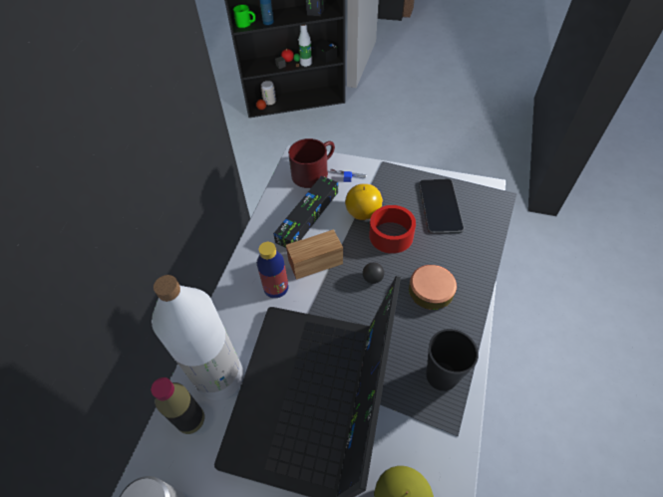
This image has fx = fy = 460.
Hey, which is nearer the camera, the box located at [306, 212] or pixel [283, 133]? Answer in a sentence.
Comparing how far the box located at [306, 212] and pixel [283, 133] are from the camera, the nearer is the box located at [306, 212].
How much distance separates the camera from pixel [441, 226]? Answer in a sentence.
Along the camera's viewing axis, pixel [441, 226] is 0.99 m out.
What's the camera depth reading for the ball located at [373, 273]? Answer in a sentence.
The camera is separated from the ball located at [373, 273] by 0.89 m.
